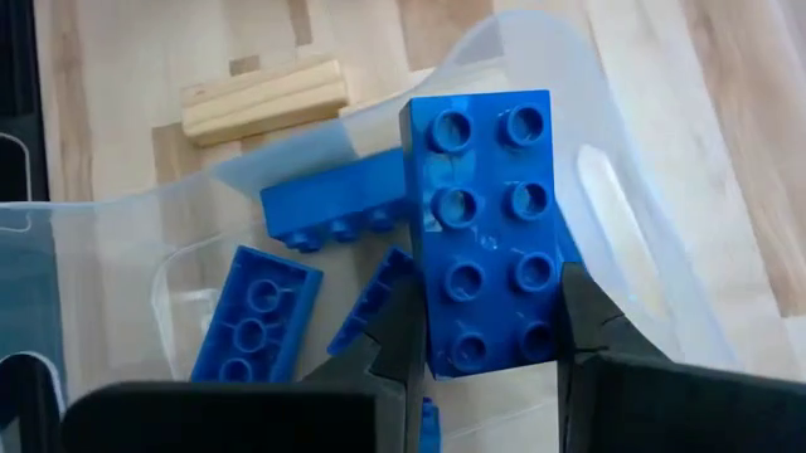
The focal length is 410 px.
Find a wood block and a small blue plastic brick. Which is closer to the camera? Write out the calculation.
Wood block: at (265, 101), depth ≈ 18.6 cm
Small blue plastic brick: at (249, 346), depth ≈ 16.1 cm
Comparison: 16.1 < 18.6
Closer: small blue plastic brick
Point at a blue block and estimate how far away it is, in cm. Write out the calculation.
Position in the image: (476, 136)
Edge pixels: (473, 95), (492, 369)
Size in the image = √((492 - 473)² + (369 - 95)²) = 275 px
True size ≈ 5.7 cm
Distance = focal length × true size / size in the image = 410 × 5.7 / 275 = 8.5 cm
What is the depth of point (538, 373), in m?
0.082
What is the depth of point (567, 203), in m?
0.184
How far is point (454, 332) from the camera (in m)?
0.085
